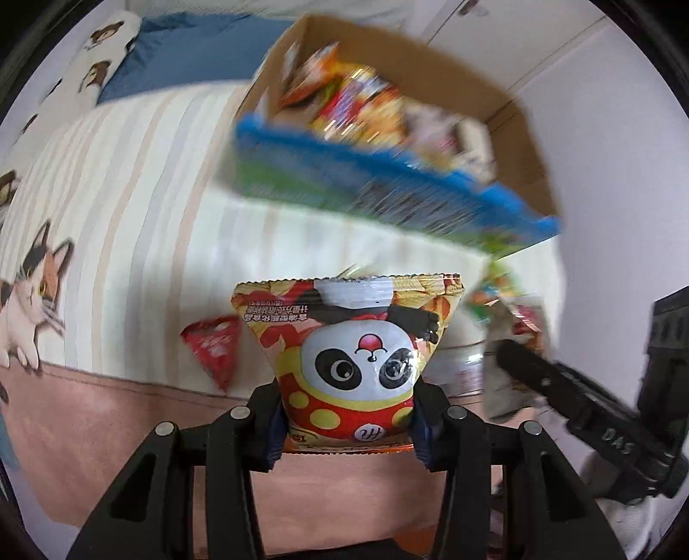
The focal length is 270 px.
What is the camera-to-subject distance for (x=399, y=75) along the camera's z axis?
0.300 metres

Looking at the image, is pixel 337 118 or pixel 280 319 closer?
pixel 280 319

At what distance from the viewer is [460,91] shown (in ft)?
1.002

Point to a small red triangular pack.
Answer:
(215,349)

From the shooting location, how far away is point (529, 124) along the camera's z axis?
26.4 cm

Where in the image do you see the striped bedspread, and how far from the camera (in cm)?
(129, 194), 20.1 cm

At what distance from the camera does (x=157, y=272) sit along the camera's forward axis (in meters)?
0.210

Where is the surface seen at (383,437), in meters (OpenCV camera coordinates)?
(0.014, 0.056, 0.090)

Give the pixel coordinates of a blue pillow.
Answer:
[181, 52]

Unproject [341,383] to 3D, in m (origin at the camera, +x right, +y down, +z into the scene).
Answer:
(-0.002, 0.030, 0.085)

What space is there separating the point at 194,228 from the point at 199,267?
42mm

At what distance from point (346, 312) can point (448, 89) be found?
1.409 feet

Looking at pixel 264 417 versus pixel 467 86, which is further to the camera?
pixel 467 86

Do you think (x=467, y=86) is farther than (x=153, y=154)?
Yes

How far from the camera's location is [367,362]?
3.33 inches

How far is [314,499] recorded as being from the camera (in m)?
0.208

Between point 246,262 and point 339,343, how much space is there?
18.1cm

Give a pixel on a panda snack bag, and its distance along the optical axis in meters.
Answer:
[349,345], 0.085 meters

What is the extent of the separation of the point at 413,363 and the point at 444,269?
0.743 ft

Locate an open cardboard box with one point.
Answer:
[452,56]

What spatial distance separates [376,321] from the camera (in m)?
0.087

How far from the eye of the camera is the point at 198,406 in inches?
7.86
